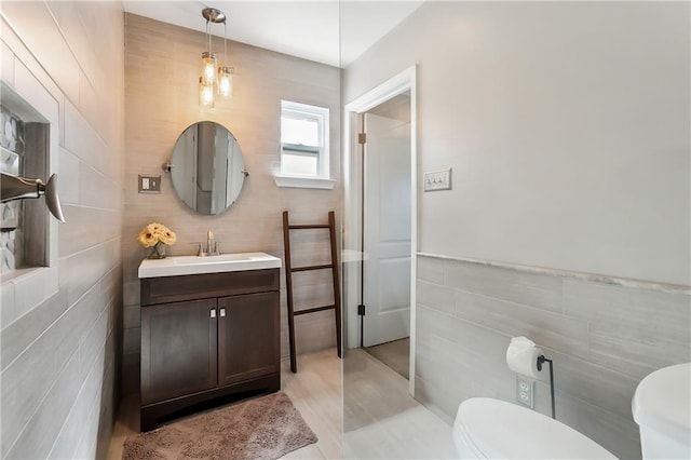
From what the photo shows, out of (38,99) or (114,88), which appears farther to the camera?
(114,88)

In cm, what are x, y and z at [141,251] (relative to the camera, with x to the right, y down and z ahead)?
(-133, 14, 200)

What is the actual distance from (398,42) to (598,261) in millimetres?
1677

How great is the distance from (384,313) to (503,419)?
1.37 m

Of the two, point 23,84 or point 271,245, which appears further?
point 271,245

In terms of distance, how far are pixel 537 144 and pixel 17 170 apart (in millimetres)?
1600

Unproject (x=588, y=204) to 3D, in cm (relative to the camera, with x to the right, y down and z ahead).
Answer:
(89, -9, 112)

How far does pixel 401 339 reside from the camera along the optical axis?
2096 millimetres

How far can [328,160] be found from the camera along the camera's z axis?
2650 mm

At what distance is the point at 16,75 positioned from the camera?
1.68 feet

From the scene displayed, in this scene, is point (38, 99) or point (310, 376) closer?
point (38, 99)

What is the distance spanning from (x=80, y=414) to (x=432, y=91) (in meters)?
2.07

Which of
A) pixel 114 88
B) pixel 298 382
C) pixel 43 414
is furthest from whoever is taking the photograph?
pixel 298 382

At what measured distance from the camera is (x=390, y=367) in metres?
2.08

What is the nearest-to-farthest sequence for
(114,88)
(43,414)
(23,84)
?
1. (23,84)
2. (43,414)
3. (114,88)

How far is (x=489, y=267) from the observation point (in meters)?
1.45

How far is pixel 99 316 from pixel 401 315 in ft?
5.46

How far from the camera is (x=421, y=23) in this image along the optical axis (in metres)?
1.80

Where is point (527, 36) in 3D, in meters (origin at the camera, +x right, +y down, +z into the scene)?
(0.78, -0.83, 1.31)

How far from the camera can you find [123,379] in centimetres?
193

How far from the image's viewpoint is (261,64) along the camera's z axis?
2381 millimetres

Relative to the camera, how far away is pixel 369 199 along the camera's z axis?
2.39 meters

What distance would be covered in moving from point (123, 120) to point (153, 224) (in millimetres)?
664
